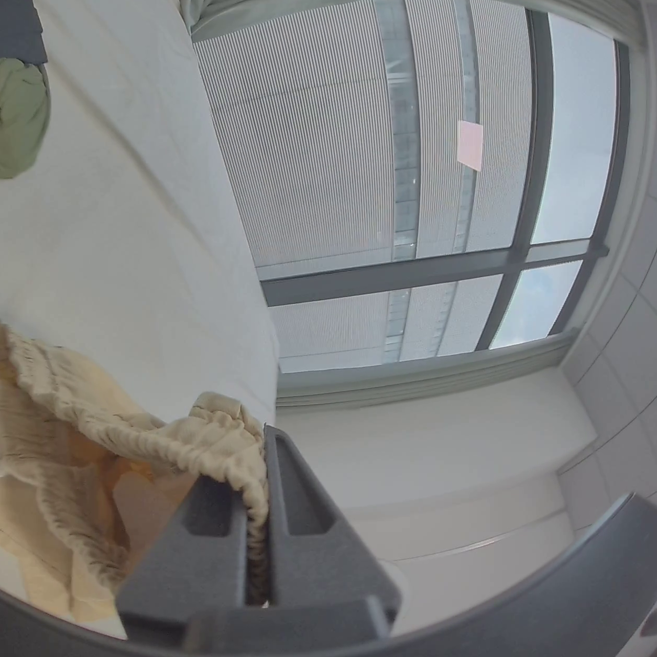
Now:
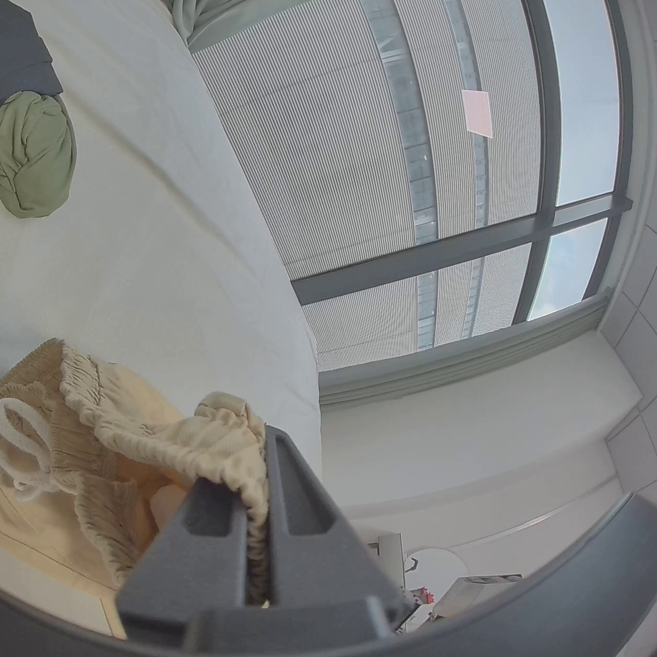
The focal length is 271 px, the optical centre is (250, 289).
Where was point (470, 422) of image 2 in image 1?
[423, 443]
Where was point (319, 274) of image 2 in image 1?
[290, 278]
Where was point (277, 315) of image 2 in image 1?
[242, 312]
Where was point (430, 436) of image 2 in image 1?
[383, 452]
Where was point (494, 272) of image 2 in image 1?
[464, 298]
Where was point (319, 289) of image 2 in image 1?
[288, 293]
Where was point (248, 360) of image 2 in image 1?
[202, 352]
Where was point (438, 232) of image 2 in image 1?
[416, 254]
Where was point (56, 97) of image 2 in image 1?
[40, 67]
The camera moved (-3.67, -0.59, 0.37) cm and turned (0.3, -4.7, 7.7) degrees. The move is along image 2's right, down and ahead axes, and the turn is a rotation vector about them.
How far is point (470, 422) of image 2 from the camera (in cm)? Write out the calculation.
Match in image 1: (423, 443)
Lens distortion: too large to triangulate
Estimated depth ≈ 147.4 cm
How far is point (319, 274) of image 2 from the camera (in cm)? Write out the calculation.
Match in image 1: (290, 278)
Lens distortion: small
With the camera's turn undone = (290, 278) rotated by (-0.3, 4.7, -7.7) degrees = (311, 272)
Shift in x = 311 − 319 = -8 px, too small to triangulate
Estimated depth ≈ 152.5 cm
